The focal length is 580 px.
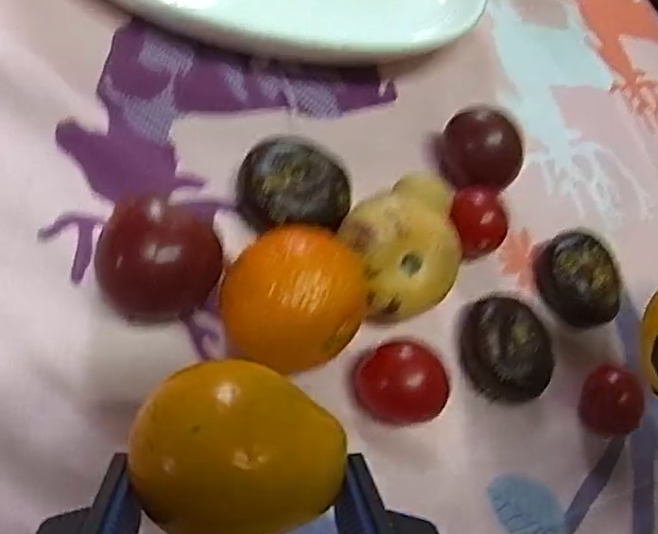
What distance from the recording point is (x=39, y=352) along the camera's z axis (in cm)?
16.9

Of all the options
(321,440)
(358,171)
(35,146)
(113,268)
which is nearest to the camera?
(321,440)

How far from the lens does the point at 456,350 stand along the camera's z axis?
0.743ft

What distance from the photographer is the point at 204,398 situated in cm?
10.0

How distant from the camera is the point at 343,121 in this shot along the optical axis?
0.844ft

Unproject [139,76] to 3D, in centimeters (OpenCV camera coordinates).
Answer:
(-7.8, -8.3, 23.0)

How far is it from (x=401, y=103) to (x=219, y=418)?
0.217m

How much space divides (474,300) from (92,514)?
0.614ft

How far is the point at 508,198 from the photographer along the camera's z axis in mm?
278

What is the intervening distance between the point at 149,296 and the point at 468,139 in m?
0.155

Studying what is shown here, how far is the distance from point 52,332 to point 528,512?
19.1 centimetres

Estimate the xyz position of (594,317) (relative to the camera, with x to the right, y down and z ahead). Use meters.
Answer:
(0.122, 0.020, 0.247)

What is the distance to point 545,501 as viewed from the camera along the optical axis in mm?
214

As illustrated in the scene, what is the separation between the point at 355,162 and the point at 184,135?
74 millimetres

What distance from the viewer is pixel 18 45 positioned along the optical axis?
21.5 centimetres

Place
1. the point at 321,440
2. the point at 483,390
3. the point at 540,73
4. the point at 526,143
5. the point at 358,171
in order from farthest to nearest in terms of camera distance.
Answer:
the point at 540,73
the point at 526,143
the point at 358,171
the point at 483,390
the point at 321,440

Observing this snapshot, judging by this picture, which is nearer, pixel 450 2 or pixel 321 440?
pixel 321 440

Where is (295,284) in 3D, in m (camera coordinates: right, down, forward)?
(-0.010, 0.005, 0.171)

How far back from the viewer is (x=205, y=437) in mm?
96

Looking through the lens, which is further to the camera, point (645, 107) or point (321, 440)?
point (645, 107)

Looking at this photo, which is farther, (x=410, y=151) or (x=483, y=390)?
(x=410, y=151)

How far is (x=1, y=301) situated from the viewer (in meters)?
0.171

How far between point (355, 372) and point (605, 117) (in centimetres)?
26.5
